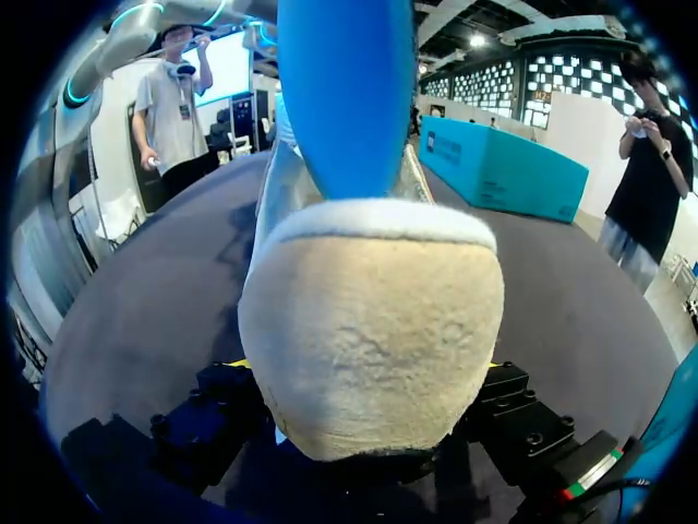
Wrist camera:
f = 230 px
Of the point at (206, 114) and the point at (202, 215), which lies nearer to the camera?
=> point at (202, 215)
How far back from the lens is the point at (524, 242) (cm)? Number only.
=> 26.2
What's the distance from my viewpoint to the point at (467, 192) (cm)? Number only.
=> 35.5
